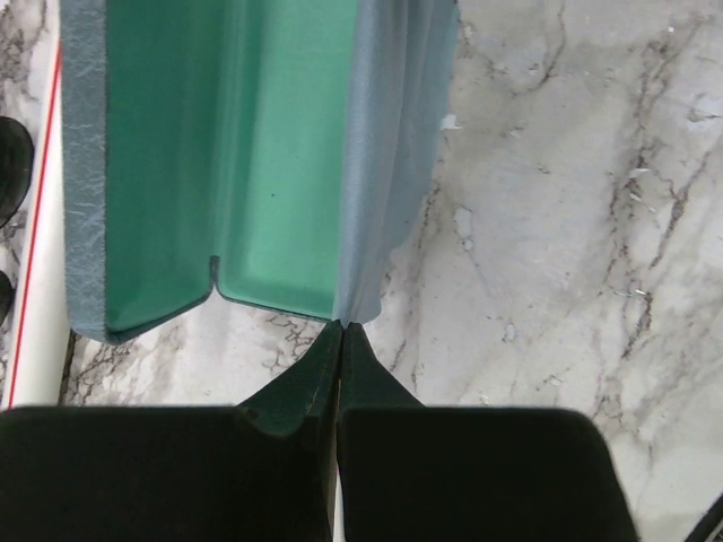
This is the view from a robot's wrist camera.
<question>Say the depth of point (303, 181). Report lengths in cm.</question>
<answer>19 cm</answer>
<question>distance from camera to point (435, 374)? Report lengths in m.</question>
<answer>0.21 m</answer>
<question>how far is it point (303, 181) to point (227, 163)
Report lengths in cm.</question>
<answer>3 cm</answer>
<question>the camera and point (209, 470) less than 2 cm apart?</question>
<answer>no</answer>
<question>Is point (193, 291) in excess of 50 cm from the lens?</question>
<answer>no</answer>
